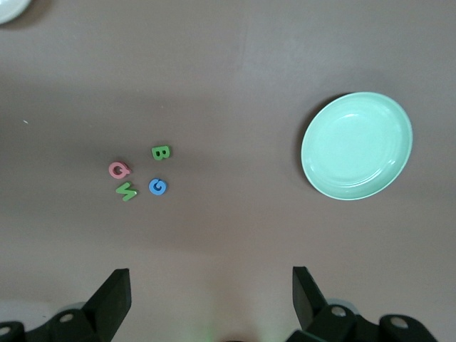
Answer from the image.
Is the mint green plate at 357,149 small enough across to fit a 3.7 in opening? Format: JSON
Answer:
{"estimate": false}
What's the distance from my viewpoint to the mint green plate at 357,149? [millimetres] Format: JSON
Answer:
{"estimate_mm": 511}
